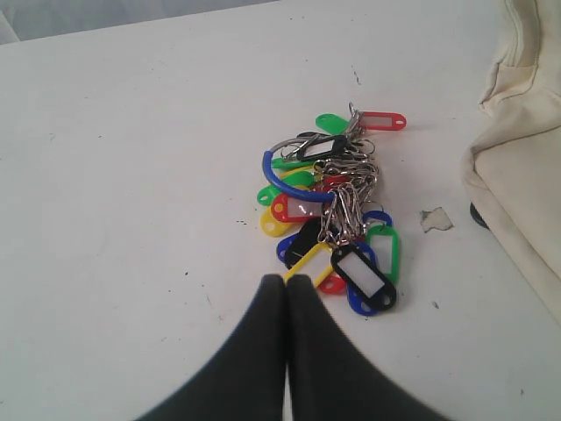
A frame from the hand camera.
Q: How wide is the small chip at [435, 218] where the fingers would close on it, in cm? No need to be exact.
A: 2 cm
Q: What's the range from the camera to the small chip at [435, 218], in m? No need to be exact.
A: 0.31 m
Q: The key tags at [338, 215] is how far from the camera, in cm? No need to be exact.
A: 30 cm
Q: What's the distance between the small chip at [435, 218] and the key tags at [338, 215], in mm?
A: 70 mm
